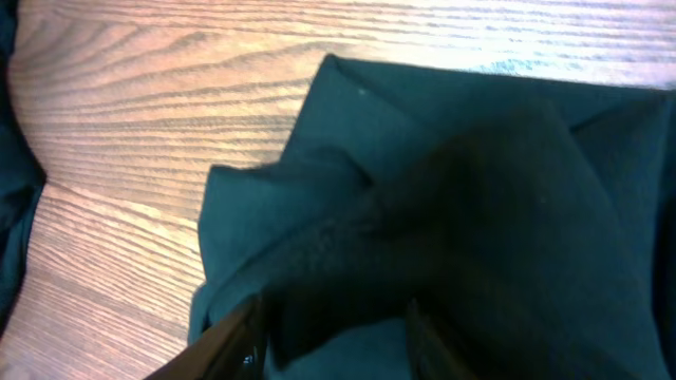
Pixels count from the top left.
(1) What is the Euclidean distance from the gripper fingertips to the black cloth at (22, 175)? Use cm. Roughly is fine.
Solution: 29 centimetres
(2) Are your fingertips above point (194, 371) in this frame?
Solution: yes
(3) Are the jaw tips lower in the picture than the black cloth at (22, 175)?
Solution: yes
